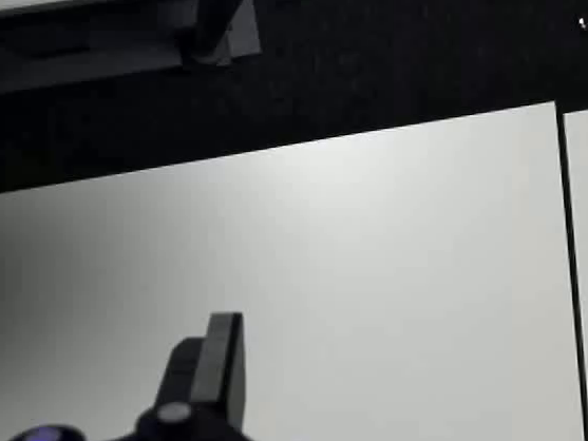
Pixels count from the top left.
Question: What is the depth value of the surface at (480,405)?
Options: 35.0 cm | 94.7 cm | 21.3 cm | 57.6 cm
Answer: 57.6 cm

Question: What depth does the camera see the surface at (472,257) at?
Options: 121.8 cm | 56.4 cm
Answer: 56.4 cm

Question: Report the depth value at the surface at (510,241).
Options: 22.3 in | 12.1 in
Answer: 22.3 in

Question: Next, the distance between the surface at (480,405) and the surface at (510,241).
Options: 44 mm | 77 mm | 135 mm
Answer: 135 mm

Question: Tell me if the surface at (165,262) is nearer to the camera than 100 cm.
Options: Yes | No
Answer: Yes

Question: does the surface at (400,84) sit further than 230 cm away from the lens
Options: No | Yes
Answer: No

